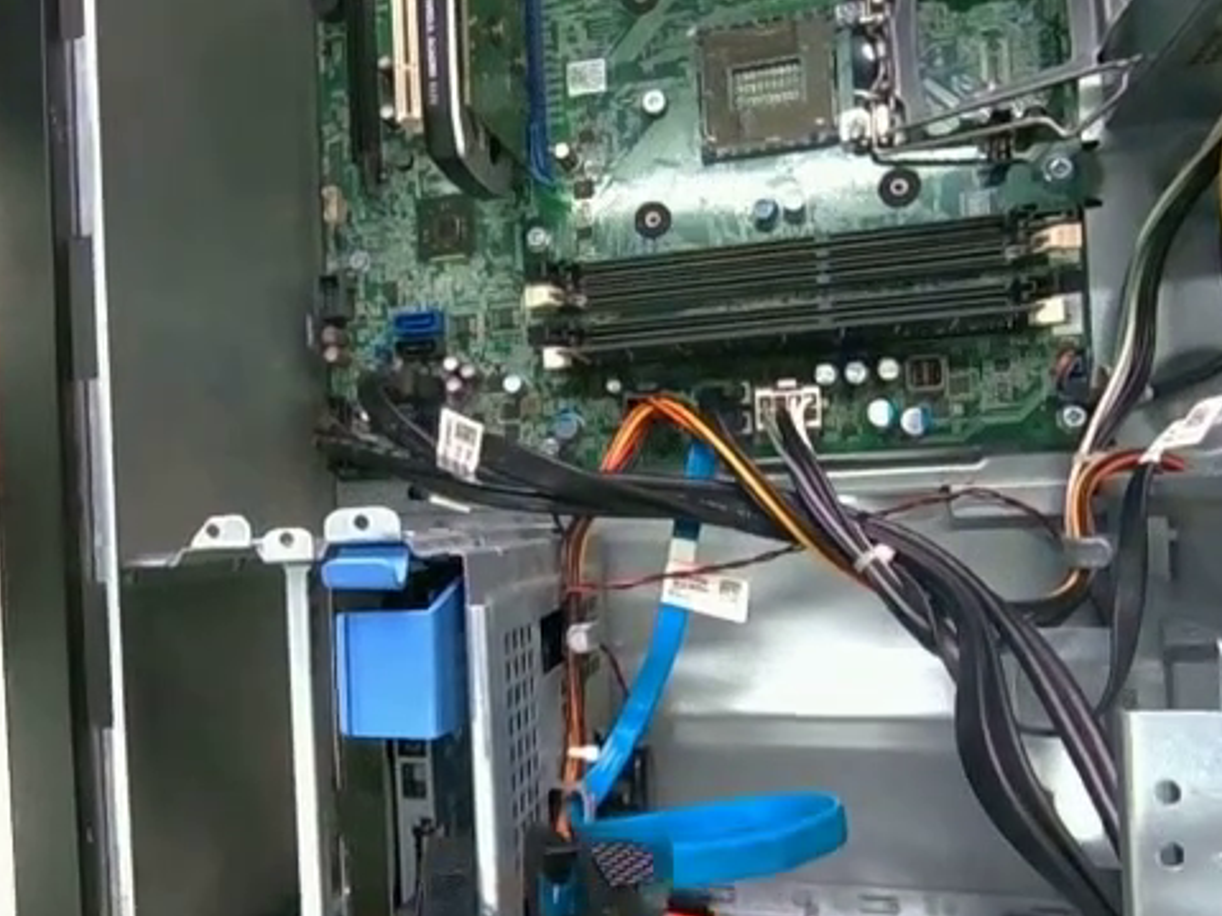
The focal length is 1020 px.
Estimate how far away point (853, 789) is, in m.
0.329
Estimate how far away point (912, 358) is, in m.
0.300
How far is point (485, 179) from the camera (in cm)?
30.5
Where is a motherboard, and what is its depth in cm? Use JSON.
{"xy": [641, 154], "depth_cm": 33.4}
